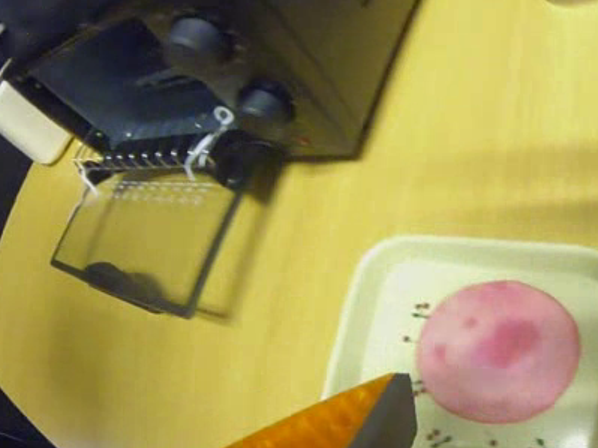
farther from camera (the pink patty @ (498, 349) vs the point at (379, 207)): the point at (379, 207)
the toaster oven @ (252, 30) range from camera: 24.4 cm
the point at (403, 215) depth (from camera): 30.8 cm
shallower of the point at (583, 17) and the point at (529, 285): the point at (529, 285)
the point at (276, 405) distance from viewpoint: 30.5 cm
